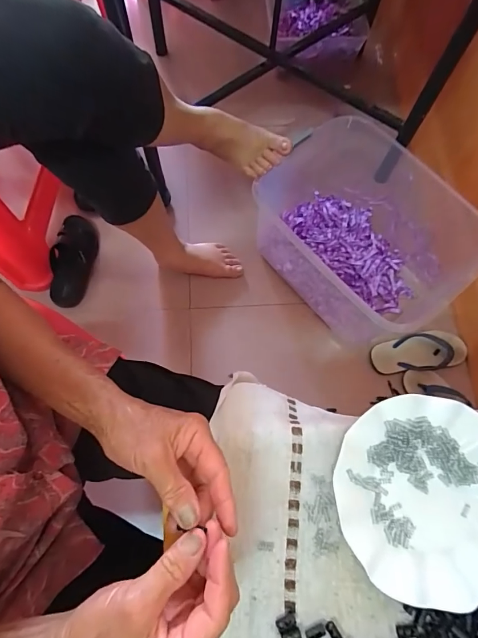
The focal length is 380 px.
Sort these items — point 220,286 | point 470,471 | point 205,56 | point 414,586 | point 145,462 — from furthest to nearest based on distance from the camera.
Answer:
point 205,56
point 220,286
point 470,471
point 414,586
point 145,462

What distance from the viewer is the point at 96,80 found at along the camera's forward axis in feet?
1.43

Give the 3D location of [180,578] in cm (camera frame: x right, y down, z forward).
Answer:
(-4.1, 18.2, 26.5)

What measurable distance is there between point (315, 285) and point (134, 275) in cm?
51.4

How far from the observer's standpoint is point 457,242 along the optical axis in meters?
1.00

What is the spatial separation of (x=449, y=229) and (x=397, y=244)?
0.13 meters

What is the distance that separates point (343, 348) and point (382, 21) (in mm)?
1017

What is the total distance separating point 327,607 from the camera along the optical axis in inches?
13.72

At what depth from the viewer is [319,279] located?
951 millimetres

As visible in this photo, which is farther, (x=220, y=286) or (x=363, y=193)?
(x=363, y=193)

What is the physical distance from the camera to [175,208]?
1038 mm

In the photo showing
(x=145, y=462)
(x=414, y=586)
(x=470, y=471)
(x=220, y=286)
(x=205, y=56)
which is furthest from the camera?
(x=205, y=56)

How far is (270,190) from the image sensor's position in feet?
4.02

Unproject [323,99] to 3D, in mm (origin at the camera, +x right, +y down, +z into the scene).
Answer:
(241, -627, 1083)

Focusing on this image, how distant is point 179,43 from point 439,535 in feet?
4.33

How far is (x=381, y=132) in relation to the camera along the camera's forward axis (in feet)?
3.15

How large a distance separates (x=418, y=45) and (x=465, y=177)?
1.809ft

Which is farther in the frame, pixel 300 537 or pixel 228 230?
pixel 228 230

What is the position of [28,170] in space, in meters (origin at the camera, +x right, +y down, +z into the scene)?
(-0.709, -0.502, 1.278)

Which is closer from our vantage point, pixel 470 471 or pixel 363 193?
pixel 470 471

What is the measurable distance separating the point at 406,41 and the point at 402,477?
137.9 cm

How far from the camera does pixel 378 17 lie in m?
1.15

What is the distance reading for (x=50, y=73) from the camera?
420 millimetres
